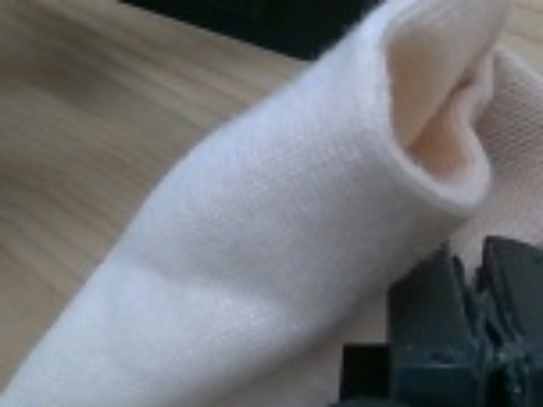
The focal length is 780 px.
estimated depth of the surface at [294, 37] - 124 millimetres
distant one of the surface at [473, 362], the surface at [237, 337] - The surface at [237, 337]
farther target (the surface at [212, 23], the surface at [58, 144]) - The surface at [58, 144]
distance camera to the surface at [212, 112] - 160 millimetres
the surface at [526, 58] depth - 136 millimetres
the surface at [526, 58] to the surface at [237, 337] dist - 72 millimetres
